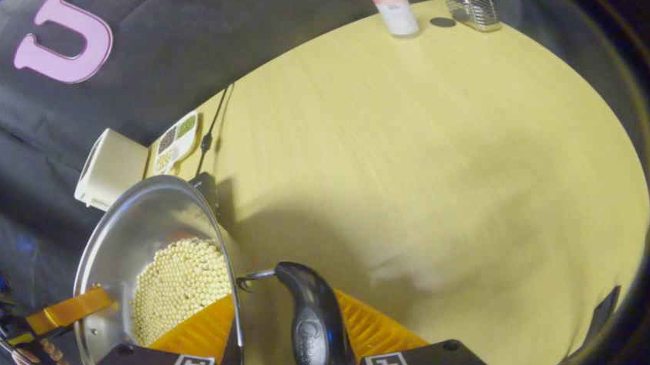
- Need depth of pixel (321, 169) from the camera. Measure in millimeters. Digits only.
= 319
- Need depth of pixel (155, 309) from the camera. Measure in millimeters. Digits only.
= 186
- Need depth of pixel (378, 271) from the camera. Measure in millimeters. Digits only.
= 230
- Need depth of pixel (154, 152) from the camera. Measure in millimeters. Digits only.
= 562
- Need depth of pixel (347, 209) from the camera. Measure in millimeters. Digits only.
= 275
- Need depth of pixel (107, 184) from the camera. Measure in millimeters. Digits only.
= 422
